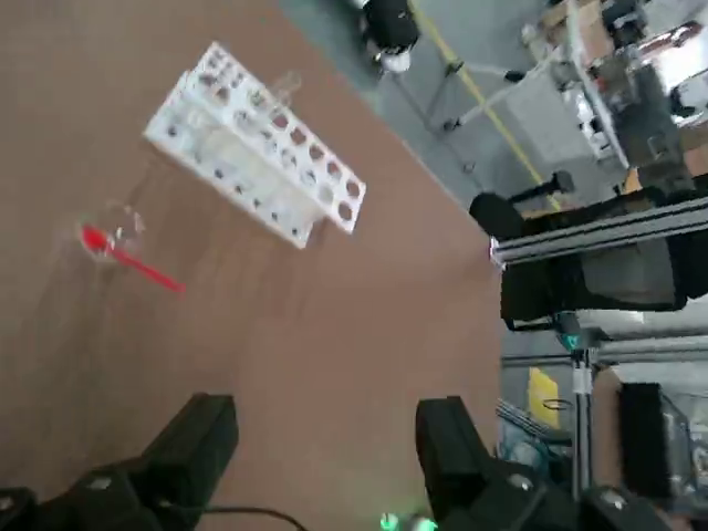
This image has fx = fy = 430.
How far from the camera would you say point column 585, row 82 is?
=> 80.2 inches
Find the distance between point column 512, row 201 and the camera.
=> 75.0 inches
So how far is point column 585, row 82 from point column 294, row 292?
=> 83.5 inches
In this photo, does point column 189, row 60 lie less than 26 inches from the point the shot was taken from?
=> Yes
Point column 328, row 309 — depth?
=> 22.4 inches
Tell me how far it is between point column 300, row 399 and point column 189, row 60.
=> 16.2 inches
Point column 431, row 212 vs point column 294, row 292: is the first one nearer the camera?
=> No
How far is point column 300, row 399 from where the picture was taken?
=> 20.1 inches
